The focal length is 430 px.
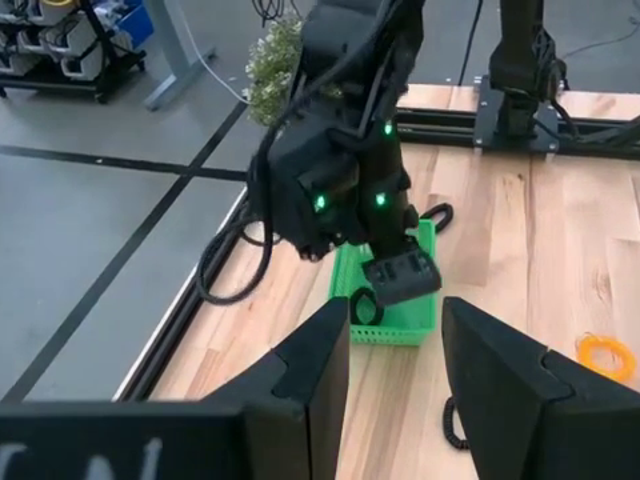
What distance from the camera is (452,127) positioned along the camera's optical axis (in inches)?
27.89

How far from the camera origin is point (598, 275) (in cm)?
48.9

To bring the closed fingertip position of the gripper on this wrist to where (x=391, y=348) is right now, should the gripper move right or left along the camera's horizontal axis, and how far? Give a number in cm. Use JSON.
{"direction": "right", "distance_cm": 6.0}

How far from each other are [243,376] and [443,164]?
2.131ft

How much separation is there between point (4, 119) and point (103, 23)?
86.9 centimetres

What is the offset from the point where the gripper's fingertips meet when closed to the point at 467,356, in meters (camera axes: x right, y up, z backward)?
(0.010, -0.004, 0.023)

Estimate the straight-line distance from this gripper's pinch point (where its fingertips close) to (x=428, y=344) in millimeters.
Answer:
387

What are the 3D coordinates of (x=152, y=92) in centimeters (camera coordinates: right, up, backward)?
(-106.1, 94.1, -285.8)

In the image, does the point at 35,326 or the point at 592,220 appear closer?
the point at 592,220

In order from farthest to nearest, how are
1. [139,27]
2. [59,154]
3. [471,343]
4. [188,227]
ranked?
1. [139,27]
2. [59,154]
3. [188,227]
4. [471,343]

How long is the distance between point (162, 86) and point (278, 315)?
264.3 centimetres

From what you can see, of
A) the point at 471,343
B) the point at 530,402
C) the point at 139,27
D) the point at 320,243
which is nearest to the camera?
the point at 530,402

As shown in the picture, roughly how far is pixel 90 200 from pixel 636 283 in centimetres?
229.1

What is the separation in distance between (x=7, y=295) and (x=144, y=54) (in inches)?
77.43

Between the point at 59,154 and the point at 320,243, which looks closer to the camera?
the point at 320,243

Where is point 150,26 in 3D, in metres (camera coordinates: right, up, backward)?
(-1.297, 1.644, -3.434)

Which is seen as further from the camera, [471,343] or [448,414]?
[448,414]

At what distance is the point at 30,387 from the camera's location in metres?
1.539

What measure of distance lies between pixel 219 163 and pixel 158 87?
1.036 meters

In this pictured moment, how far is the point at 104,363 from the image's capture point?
1554mm

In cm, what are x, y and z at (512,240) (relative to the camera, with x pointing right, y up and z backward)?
(25.3, -0.1, -54.6)

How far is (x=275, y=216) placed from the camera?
0.336 meters

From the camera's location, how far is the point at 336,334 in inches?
3.23

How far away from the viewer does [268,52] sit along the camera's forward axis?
579 millimetres

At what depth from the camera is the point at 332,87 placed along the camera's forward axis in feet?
1.011

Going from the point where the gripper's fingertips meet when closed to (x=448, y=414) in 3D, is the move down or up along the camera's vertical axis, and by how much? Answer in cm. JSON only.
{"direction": "down", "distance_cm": 15.1}

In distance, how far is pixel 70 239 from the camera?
202.3 centimetres
